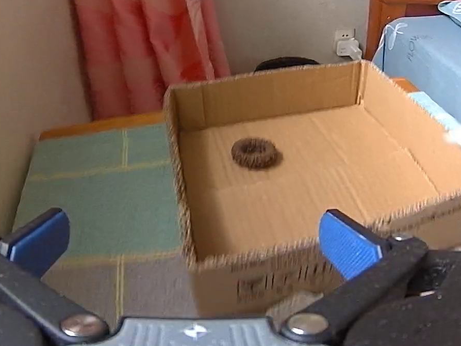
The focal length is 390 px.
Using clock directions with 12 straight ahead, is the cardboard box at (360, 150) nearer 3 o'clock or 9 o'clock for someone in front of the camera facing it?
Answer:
9 o'clock
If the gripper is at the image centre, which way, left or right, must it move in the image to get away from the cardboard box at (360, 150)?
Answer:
left
